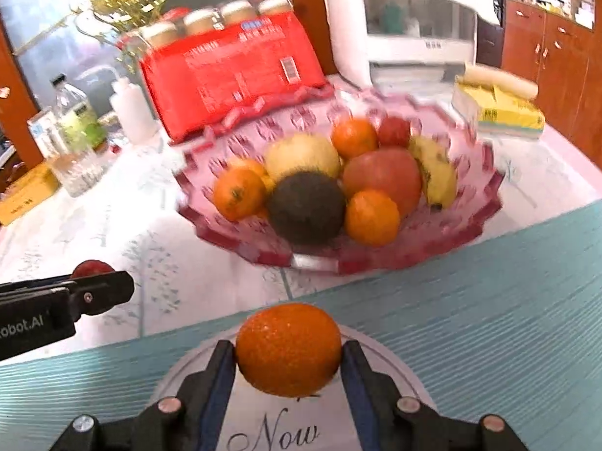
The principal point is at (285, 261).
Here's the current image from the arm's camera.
Where would the orange tangerine be in the camera's coordinate system (x right, y down, z forward)? Give x, y, z in inches.
0.0, 1.1, 4.1

Estimate the offset from the camera to the dark avocado in inches, expressed along x right, y down, z forward.
0.5, -1.6, 7.5

